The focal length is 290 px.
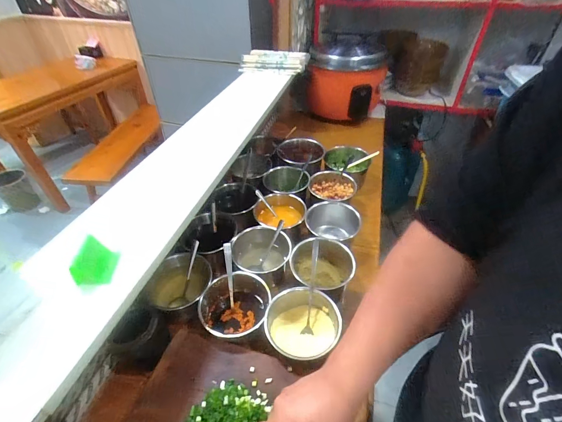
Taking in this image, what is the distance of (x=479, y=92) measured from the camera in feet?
4.11

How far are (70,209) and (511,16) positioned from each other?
8.374ft

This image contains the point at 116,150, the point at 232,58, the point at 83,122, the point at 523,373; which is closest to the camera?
the point at 523,373

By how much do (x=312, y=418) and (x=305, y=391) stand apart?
0.094 ft

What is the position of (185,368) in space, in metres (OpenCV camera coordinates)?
(-0.159, 0.264, 0.493)

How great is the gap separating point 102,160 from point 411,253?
189.8 centimetres

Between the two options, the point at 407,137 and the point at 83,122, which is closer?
the point at 407,137

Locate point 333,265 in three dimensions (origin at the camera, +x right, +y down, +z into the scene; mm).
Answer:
(120, 124, 675)

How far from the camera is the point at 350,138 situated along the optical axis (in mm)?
1223

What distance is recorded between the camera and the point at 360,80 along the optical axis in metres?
1.13

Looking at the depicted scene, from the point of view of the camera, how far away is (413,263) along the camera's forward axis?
349 mm

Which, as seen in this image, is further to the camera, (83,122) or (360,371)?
(83,122)

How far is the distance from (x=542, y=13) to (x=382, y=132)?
887mm

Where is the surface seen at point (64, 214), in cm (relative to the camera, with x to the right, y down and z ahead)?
(-139.3, 2.1, 189.4)

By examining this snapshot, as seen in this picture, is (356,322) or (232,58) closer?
(356,322)

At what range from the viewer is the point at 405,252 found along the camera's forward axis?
13.88 inches

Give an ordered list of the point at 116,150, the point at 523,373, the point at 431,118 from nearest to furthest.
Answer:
the point at 523,373 < the point at 431,118 < the point at 116,150

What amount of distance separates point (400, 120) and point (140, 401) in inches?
63.38

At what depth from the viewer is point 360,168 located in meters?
0.89

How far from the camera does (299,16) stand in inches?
50.40

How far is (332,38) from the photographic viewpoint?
3.734 feet

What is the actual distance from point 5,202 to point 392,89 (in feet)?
7.51

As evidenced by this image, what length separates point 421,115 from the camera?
62.59 inches
